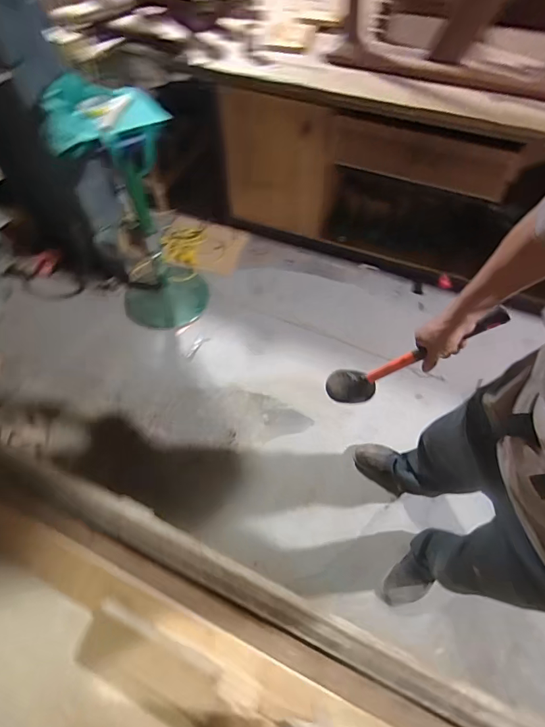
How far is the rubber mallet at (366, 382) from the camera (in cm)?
74.9
